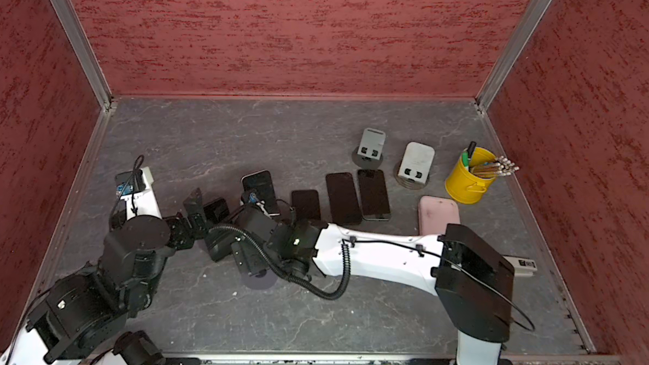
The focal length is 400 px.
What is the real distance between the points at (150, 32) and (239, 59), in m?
0.256
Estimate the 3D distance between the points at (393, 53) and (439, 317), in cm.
68.3
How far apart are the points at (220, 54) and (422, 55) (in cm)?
57.9
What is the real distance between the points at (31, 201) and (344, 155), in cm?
78.3
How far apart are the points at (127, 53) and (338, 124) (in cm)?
64.6
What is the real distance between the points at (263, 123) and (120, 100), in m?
0.462
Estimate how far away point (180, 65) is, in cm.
117.2
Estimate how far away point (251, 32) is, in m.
1.075
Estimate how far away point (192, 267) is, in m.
0.895
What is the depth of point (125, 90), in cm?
126.0
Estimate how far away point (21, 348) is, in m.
0.441
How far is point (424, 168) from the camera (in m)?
0.999
